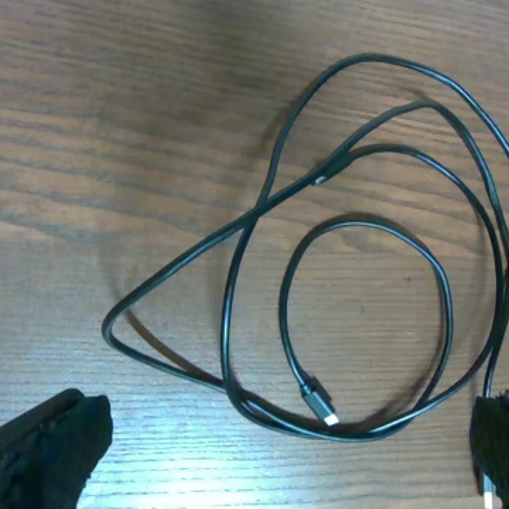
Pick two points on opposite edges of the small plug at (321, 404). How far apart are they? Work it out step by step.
Actual size ≈ 3.1 cm
Edge pixels: (306, 384), (336, 423)
Size in pixels = sqrt((336 - 306)^2 + (423 - 384)^2) = 49 px
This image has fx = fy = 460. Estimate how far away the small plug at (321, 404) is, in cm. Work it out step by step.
Distance = focal length * actual size / size in pixels = 460 * 3.1 / 49 = 29.1 cm
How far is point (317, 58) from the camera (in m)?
0.295
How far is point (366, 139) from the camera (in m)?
0.302
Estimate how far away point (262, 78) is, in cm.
28.4
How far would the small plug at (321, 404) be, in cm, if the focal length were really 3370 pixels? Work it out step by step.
Distance = focal length * actual size / size in pixels = 3370 * 3.1 / 49 = 213.2 cm
